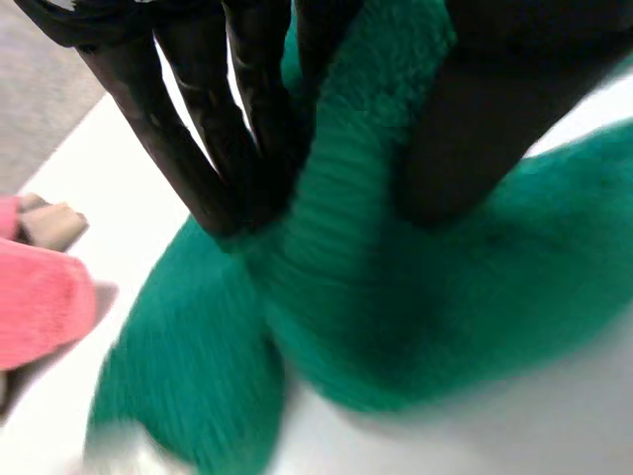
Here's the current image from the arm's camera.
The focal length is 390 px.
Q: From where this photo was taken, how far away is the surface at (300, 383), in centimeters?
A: around 13.5 centimeters
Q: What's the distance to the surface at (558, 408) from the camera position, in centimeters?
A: around 10.6 centimeters
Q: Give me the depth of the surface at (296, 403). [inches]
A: around 5.2 inches
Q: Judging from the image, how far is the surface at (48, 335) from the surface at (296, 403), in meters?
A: around 0.168 meters
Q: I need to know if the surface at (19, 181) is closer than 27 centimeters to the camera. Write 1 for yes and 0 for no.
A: 0
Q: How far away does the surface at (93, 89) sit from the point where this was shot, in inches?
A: around 22.6 inches
